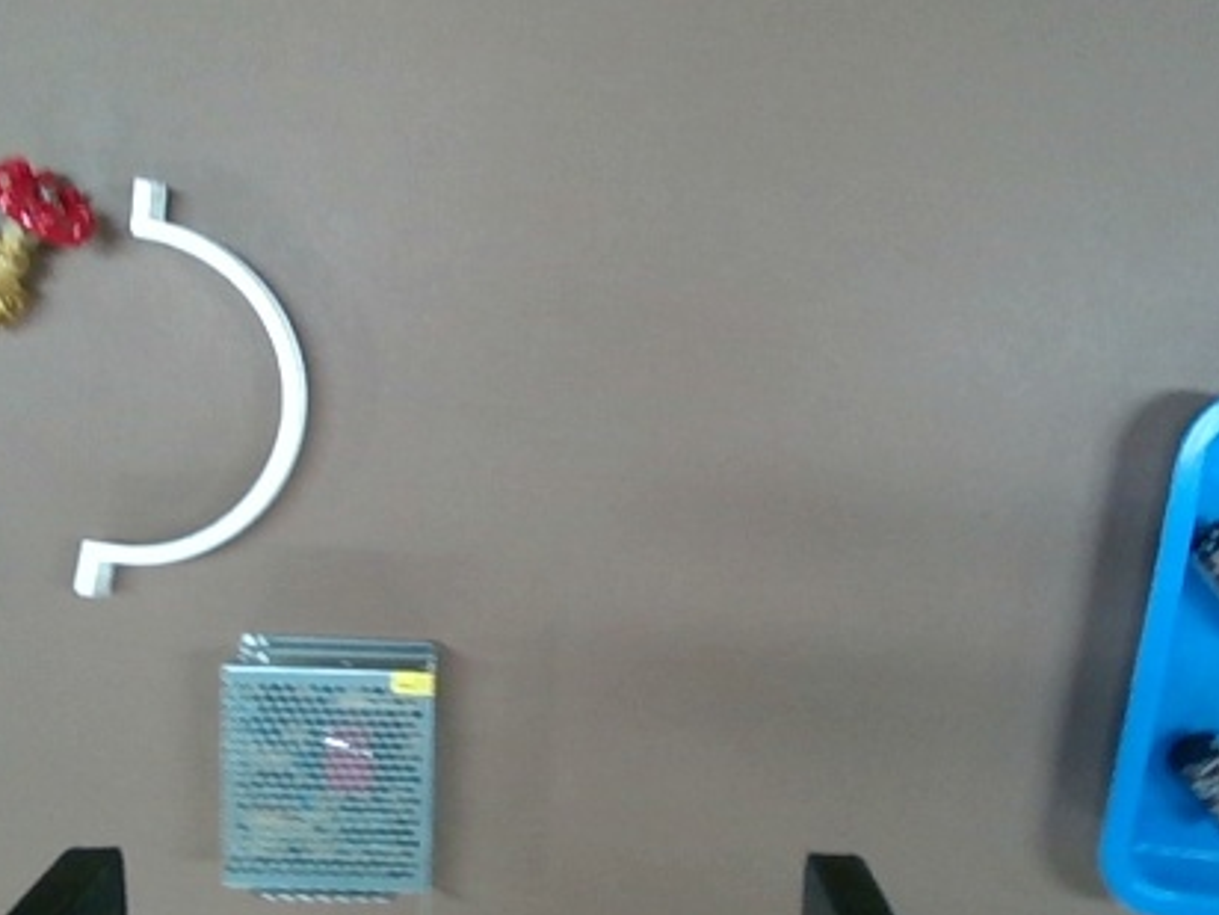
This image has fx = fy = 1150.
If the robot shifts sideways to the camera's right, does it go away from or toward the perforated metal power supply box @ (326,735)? away from
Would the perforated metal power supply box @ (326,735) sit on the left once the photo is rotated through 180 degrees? no
